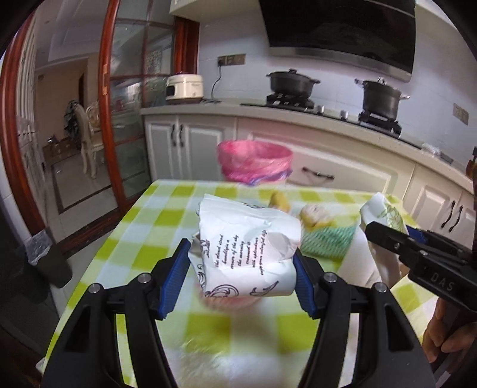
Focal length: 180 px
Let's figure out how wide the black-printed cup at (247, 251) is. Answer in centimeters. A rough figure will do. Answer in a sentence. The span of the black-printed cup at (247, 251) from edge to edge is 5 centimeters.
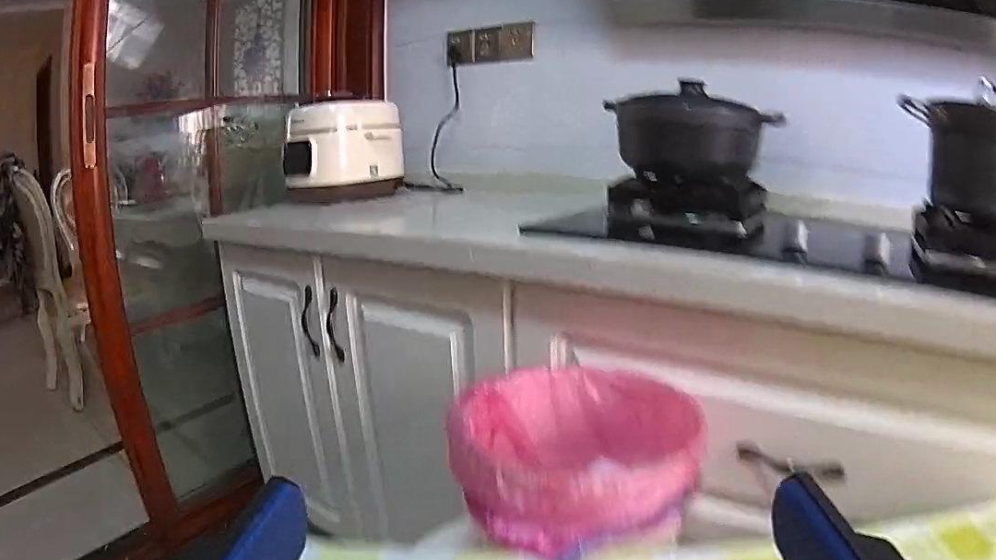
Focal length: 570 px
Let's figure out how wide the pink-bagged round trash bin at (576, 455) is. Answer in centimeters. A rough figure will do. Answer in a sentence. The span of the pink-bagged round trash bin at (576, 455) from edge to edge is 22 centimeters.
